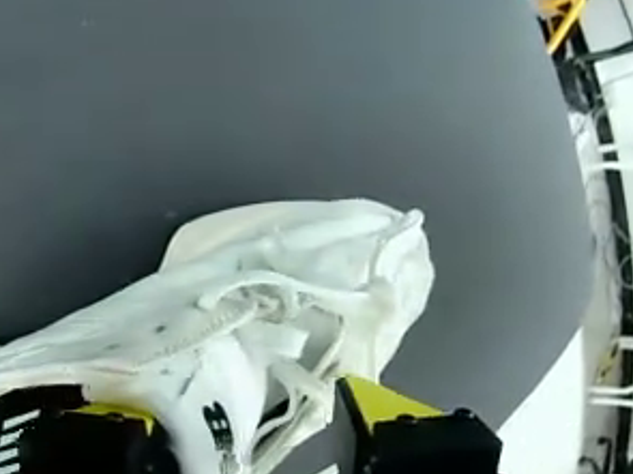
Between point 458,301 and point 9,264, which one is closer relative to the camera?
point 9,264

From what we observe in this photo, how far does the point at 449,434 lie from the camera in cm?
8.6

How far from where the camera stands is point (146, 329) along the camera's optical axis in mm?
114

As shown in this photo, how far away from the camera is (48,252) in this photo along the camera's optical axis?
166 mm

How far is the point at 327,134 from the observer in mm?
255

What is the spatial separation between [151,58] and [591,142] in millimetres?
2978

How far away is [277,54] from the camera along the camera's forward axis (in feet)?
0.780

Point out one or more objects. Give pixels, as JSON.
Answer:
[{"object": "tongue", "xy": [219, 427]}]

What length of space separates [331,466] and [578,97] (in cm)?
216.0

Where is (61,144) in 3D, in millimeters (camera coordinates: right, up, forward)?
(-109, 39, 170)

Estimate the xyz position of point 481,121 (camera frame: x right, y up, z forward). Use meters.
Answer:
(0.139, 0.094, 0.352)

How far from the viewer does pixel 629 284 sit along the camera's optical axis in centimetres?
266.9

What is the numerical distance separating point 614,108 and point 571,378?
1706mm

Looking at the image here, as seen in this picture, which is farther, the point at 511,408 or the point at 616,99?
the point at 616,99

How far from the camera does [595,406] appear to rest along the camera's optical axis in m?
2.426

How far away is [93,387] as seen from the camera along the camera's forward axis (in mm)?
96

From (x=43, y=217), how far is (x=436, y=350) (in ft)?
0.836

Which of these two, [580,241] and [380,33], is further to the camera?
[580,241]
